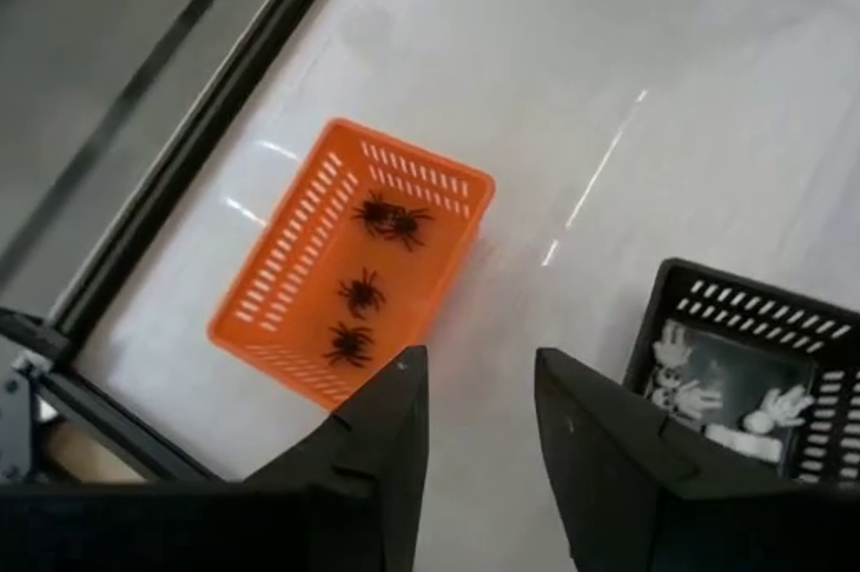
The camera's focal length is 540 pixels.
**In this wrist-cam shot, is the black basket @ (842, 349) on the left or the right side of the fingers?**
With the gripper as reference, the black basket @ (842, 349) sits to the right.

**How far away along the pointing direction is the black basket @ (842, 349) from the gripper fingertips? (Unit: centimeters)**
For the fingertips to be even with the black basket @ (842, 349), the arm must advance 14.5cm.

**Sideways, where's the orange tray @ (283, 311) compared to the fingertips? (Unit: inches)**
To line the gripper up with the orange tray @ (283, 311), it needs to move 4.3in left.

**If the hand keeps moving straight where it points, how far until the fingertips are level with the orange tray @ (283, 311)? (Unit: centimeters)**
The approach-axis offset between the TCP and the orange tray @ (283, 311) is 22.4cm.

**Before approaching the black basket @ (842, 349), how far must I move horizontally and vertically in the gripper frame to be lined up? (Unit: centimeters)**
To center the black basket @ (842, 349) on the tool axis, the gripper moves 19.5cm right and 7.1cm down.

